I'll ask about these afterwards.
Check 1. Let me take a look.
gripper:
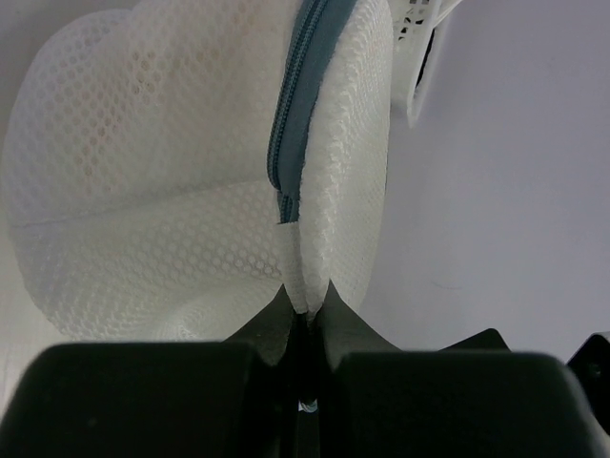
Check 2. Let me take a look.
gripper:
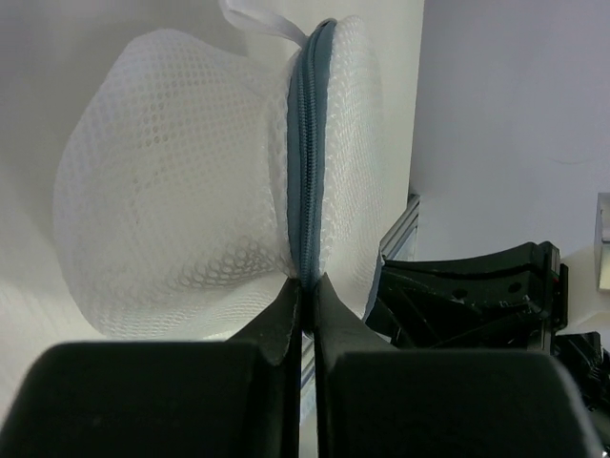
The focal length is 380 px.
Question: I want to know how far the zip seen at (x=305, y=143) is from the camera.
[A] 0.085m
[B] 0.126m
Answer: B

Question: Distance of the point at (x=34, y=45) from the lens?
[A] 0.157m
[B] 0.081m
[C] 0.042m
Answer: A

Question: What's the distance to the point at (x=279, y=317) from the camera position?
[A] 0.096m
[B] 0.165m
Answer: A

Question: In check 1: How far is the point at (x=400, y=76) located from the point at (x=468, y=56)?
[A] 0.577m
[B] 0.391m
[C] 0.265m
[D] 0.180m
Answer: C

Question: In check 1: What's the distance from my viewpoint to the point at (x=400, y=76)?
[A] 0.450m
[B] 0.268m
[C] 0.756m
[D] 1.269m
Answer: A

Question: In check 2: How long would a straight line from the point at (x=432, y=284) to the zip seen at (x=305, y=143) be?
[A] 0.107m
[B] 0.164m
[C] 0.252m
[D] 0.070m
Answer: B

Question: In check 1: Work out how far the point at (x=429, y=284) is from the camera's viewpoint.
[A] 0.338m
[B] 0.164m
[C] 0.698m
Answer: C

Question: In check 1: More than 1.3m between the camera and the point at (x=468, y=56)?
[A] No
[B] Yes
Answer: A

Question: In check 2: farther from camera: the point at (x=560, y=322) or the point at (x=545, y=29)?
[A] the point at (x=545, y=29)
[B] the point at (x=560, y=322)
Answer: A

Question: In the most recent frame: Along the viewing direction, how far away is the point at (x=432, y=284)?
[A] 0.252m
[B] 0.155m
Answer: A

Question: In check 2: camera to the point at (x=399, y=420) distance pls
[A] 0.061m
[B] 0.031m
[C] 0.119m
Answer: B

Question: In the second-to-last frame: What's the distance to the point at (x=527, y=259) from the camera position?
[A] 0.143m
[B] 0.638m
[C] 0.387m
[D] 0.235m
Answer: B

